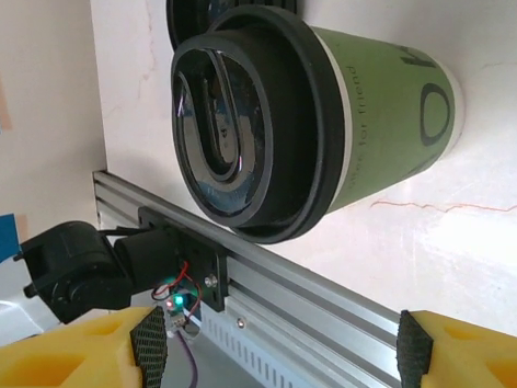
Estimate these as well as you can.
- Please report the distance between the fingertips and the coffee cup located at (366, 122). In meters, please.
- 0.078 m.
